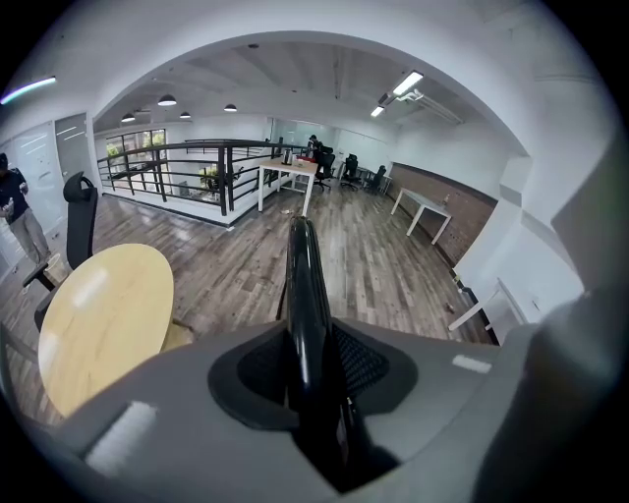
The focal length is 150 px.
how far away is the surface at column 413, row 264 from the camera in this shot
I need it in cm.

Roughly 191.5 centimetres from the viewpoint.

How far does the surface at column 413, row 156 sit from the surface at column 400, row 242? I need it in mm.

~3601 millimetres

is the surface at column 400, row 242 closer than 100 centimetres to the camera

No.

